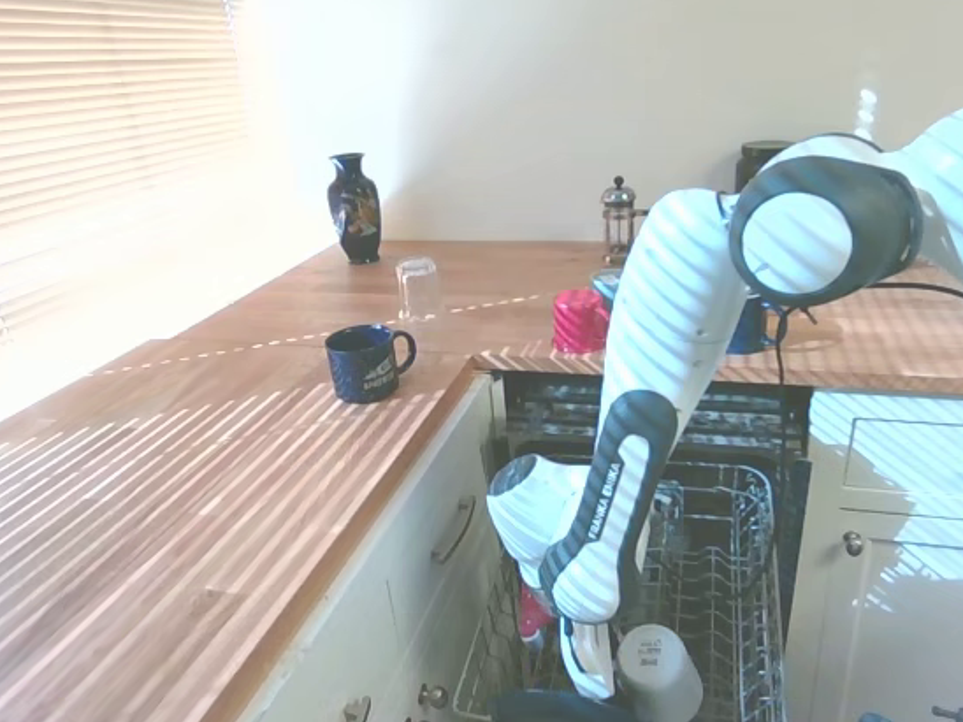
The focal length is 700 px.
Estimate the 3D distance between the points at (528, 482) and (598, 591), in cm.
14.3
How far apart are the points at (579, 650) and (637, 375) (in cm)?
33.8
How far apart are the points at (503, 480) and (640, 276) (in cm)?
29.2
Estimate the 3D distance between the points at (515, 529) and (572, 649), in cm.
13.7
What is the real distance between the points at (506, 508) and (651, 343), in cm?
26.5
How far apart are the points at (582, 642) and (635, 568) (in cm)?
16.0
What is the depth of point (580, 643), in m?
0.756
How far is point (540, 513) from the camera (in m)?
0.758
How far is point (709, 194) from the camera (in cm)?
58.7
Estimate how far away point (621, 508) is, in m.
0.634
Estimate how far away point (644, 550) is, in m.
0.698
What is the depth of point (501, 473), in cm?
79.2
